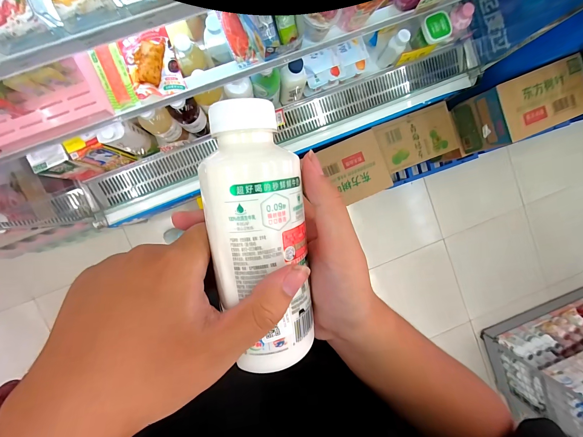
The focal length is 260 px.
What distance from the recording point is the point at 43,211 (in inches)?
28.63

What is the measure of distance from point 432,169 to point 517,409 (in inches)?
53.06

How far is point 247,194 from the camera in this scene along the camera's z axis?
14.0 centimetres

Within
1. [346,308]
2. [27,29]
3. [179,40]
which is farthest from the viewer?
[179,40]

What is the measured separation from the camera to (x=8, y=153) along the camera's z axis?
0.582 metres

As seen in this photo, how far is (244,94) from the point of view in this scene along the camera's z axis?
72.2cm

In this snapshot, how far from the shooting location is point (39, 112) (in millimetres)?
539

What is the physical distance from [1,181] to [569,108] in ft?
5.422

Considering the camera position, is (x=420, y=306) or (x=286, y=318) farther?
(x=420, y=306)

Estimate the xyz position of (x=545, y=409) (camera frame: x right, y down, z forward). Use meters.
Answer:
(1.172, 0.881, 1.209)

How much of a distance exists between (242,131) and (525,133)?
3.633ft

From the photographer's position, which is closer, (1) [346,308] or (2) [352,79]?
(1) [346,308]

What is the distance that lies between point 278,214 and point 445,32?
104.9 cm

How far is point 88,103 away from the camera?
0.555 m

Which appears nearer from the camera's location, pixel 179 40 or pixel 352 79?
pixel 179 40

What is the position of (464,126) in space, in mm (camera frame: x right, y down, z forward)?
(663, -353, 1003)

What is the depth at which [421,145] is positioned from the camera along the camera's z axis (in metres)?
1.032

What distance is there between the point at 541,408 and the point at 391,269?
89.2 cm

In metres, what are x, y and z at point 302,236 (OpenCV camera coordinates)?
(0.007, 0.011, 0.164)

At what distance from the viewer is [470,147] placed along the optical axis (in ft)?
3.332

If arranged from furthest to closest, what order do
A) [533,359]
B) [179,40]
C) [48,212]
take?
[533,359], [48,212], [179,40]

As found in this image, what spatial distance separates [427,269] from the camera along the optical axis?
1.534m
